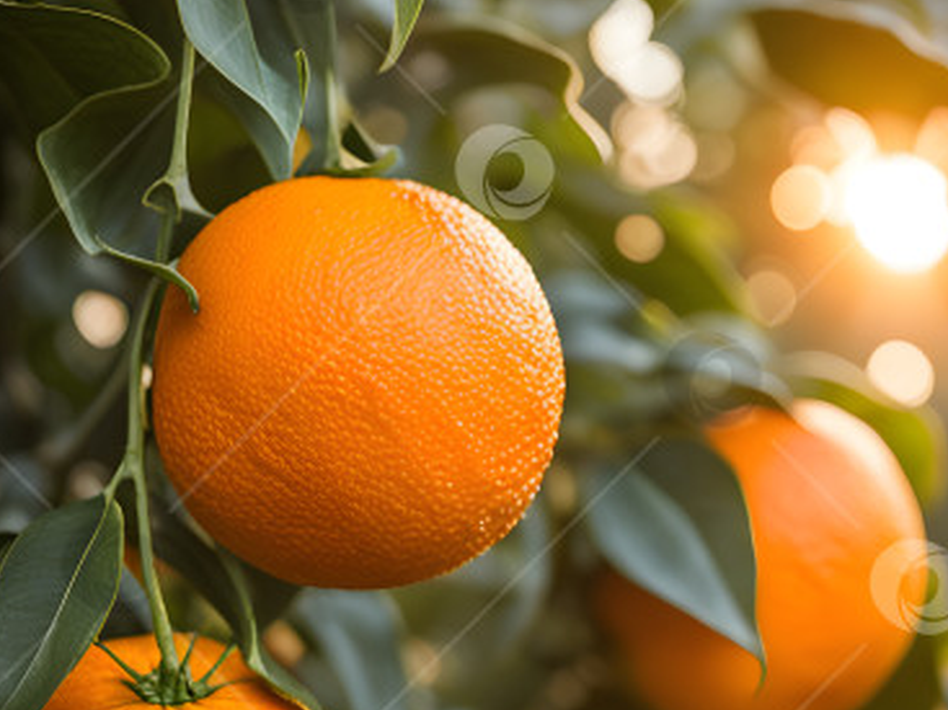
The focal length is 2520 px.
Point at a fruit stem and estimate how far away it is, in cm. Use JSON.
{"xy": [138, 409], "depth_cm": 48.4}
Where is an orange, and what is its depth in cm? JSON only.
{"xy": [355, 383], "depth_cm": 47.1}
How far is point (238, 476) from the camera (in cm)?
47.6
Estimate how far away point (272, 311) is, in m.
0.47
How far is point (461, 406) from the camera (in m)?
0.47
